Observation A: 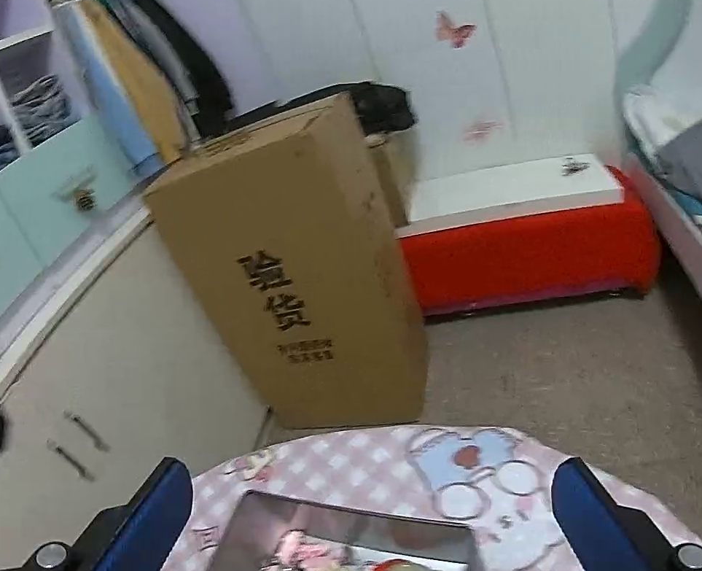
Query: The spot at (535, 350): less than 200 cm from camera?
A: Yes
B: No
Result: A
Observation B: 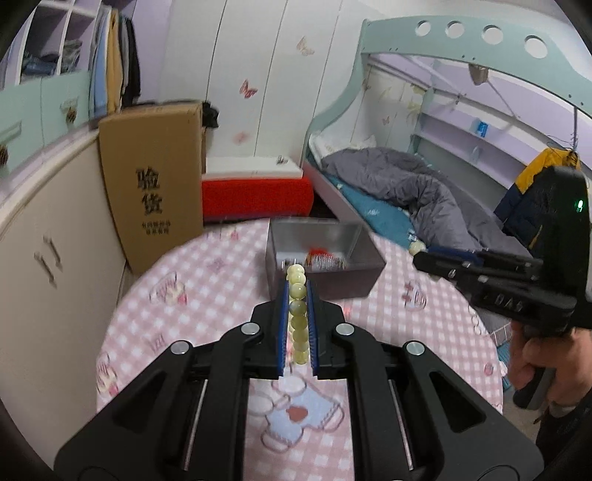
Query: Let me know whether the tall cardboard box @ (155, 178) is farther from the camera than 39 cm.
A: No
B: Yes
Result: B
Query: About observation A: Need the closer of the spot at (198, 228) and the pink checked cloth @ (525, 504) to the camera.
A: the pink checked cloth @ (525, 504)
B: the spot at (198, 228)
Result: A
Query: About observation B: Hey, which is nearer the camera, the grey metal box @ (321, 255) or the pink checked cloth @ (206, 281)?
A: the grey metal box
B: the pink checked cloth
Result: B
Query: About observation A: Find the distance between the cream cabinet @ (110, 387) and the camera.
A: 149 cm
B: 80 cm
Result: B
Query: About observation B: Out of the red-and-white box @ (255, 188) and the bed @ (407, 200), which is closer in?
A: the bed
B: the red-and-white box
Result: A
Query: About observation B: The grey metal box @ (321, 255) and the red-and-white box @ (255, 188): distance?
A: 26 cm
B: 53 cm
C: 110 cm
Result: C
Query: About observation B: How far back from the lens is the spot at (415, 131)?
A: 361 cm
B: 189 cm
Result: B
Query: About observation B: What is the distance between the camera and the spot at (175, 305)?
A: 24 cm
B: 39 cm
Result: A
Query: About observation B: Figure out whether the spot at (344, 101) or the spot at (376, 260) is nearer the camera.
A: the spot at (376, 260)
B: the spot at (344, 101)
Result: A
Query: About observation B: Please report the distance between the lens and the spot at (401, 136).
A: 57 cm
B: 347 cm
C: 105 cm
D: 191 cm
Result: D
